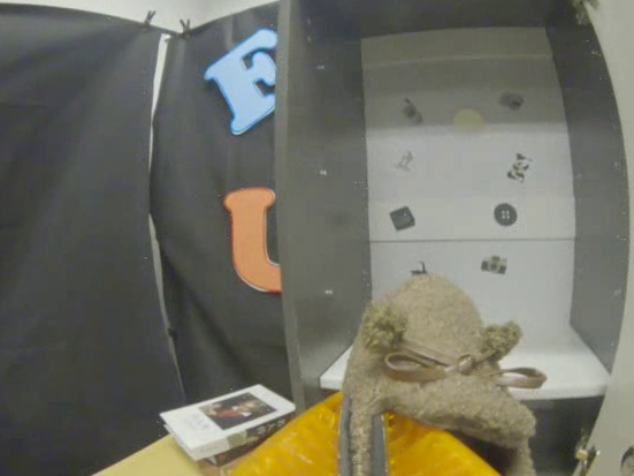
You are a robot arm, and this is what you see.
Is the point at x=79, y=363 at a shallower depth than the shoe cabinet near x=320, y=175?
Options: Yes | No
No
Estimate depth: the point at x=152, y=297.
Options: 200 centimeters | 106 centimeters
106 centimeters
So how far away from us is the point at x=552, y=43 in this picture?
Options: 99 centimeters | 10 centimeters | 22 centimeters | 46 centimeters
46 centimeters
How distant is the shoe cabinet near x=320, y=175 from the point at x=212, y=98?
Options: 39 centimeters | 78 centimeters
78 centimeters
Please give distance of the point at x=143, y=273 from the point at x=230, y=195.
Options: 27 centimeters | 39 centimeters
39 centimeters
